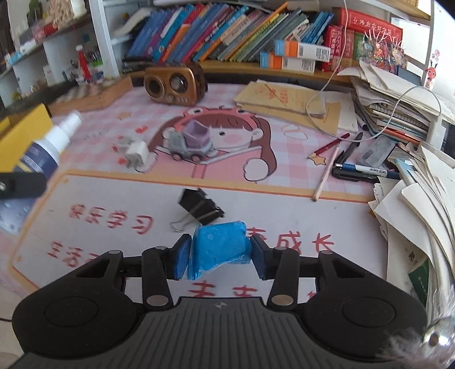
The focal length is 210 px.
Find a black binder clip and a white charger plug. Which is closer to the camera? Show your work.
Black binder clip: pixel (200, 211), depth: about 20.7 cm
White charger plug: pixel (136, 155), depth: about 28.1 cm
Comparison: 20.7 < 28.1
Closer: black binder clip
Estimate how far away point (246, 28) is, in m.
0.453
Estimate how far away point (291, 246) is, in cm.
19.7
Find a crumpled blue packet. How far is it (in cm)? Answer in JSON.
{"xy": [221, 247], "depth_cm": 13.0}
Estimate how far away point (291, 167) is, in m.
0.274
